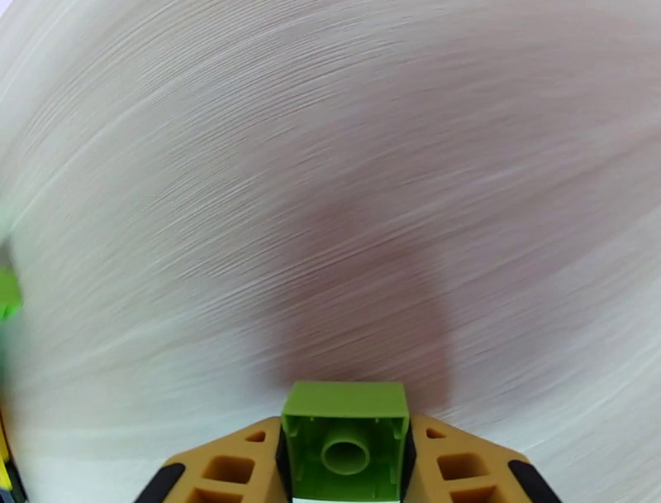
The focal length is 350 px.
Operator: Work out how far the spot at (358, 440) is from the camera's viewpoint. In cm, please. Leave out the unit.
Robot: 7.7
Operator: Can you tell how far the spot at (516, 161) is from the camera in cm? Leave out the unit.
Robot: 8.9
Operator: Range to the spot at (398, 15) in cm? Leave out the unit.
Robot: 8.9
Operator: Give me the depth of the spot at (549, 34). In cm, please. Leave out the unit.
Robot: 8.2
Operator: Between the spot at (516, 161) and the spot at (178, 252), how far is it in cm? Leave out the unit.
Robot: 11.0
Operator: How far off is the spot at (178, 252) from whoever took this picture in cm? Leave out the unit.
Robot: 10.6
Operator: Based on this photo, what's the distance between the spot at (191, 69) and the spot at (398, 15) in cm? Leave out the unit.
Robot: 7.3
